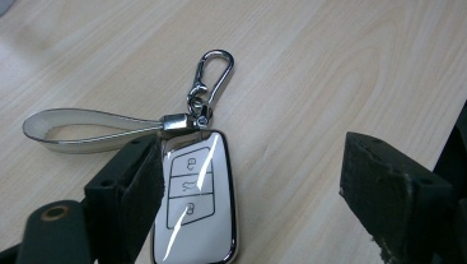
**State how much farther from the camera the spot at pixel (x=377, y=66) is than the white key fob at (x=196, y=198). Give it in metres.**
0.050

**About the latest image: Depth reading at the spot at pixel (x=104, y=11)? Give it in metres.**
0.199

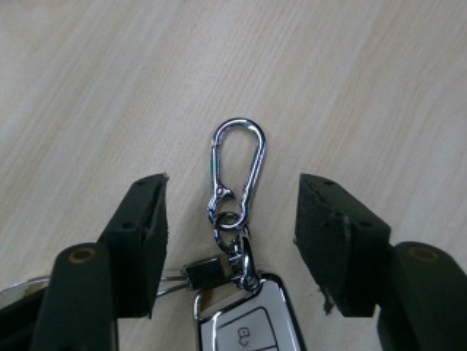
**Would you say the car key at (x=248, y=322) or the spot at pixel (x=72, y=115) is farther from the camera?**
spot at pixel (x=72, y=115)

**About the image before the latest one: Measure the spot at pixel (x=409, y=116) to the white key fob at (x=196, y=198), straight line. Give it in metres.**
0.133

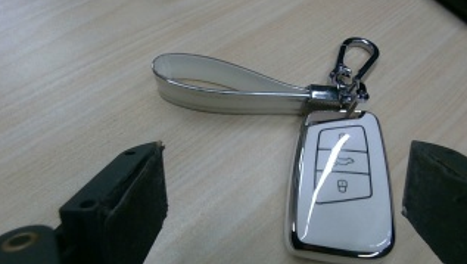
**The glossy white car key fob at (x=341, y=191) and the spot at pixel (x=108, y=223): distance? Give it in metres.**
0.084

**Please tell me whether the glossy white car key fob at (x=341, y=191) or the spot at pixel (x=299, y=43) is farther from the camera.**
spot at pixel (x=299, y=43)

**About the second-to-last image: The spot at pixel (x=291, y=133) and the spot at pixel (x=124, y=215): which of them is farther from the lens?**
spot at pixel (x=291, y=133)

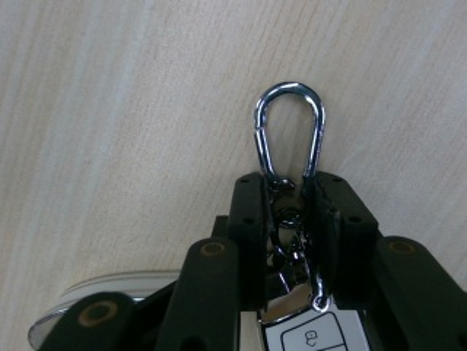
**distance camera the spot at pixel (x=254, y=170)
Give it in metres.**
0.106

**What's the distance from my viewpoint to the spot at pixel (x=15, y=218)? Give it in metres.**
0.120

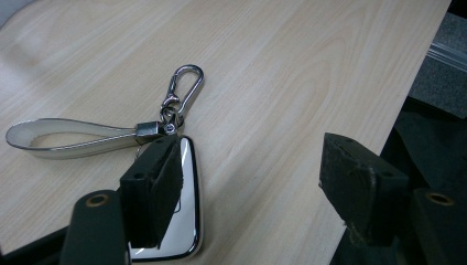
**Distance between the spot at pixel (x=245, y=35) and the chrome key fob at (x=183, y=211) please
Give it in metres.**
0.145

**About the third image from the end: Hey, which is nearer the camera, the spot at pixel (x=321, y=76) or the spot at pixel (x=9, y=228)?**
spot at pixel (x=9, y=228)

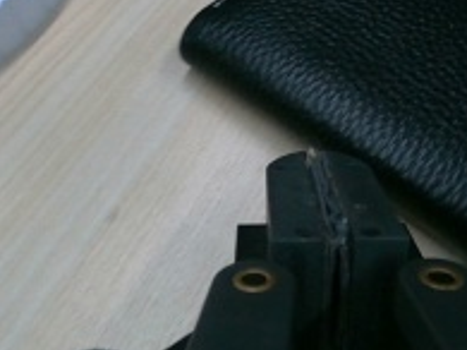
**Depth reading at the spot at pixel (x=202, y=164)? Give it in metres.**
0.135

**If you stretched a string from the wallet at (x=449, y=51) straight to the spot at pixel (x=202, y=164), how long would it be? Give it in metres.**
0.070

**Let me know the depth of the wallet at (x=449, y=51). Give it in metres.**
0.130

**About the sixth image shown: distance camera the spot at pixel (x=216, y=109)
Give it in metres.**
0.142

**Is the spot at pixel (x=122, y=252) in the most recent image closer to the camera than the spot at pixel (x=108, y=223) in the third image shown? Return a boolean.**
false

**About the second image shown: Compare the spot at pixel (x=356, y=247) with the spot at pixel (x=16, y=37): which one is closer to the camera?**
spot at pixel (x=356, y=247)

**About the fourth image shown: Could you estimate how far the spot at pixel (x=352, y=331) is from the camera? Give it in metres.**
0.085

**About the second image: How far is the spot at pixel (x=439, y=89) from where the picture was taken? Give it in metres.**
0.137

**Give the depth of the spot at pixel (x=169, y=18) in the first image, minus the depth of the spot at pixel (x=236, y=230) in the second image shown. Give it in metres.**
0.071

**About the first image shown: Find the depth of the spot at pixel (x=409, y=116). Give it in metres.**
0.164

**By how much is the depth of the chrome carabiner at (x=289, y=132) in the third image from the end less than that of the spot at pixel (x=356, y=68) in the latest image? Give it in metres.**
0.027

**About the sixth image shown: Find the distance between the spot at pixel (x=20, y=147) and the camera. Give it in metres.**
0.141

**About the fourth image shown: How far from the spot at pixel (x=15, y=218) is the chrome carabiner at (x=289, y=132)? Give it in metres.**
0.102

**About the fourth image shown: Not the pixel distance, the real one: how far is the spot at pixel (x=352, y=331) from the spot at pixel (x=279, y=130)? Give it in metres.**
0.063

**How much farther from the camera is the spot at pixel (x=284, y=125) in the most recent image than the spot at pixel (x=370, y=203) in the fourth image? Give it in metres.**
0.028

